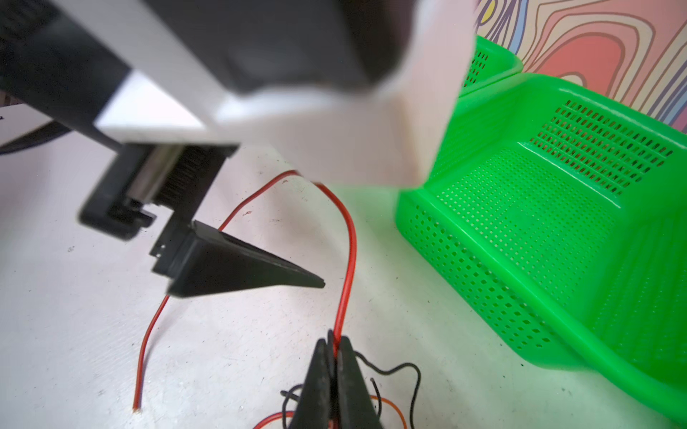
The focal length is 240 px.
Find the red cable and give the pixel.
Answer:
(352, 245)

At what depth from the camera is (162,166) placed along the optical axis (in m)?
0.082

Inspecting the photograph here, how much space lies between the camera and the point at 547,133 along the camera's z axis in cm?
38.0

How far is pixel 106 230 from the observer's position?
73 millimetres

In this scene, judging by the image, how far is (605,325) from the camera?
0.219 m

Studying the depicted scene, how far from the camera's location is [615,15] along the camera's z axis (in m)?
0.327

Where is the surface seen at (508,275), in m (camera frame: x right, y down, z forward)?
(0.115, 0.038, 0.154)

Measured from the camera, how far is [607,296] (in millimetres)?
246

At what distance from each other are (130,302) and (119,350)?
0.037 meters

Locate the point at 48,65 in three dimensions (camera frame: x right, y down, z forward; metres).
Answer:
(-0.082, -0.041, 0.070)

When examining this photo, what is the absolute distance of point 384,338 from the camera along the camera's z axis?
0.709 ft

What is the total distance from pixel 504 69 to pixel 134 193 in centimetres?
52.8

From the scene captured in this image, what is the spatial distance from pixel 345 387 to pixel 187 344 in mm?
187

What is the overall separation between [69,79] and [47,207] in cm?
29.4

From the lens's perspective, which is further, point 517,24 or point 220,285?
point 517,24

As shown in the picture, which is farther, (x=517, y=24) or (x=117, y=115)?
(x=517, y=24)

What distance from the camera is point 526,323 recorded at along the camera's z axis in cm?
18.0

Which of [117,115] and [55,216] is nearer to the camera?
[117,115]
